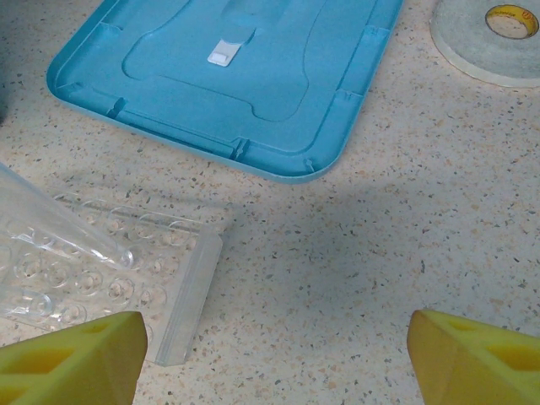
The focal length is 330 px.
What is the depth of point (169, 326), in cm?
16.5
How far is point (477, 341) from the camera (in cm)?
7.1
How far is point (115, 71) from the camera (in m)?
0.273
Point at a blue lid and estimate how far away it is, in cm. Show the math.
Pixel: (254, 84)
Edges: (51, 91), (366, 91)
Span in pixels = 366 - 51 = 315 px
Real span ≈ 24.9 cm
Depth = focal length * real span / span in pixels = 330 * 24.9 / 315 = 26.1 cm
